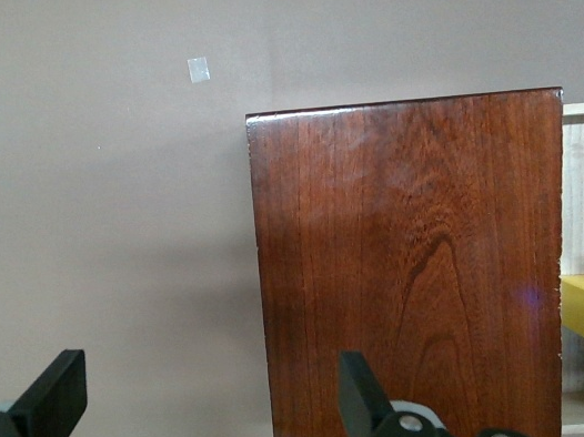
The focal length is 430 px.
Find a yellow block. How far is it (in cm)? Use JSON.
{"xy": [575, 285], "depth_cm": 42.2}
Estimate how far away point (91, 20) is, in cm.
54.2
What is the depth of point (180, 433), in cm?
61.2
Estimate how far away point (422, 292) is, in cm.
36.5
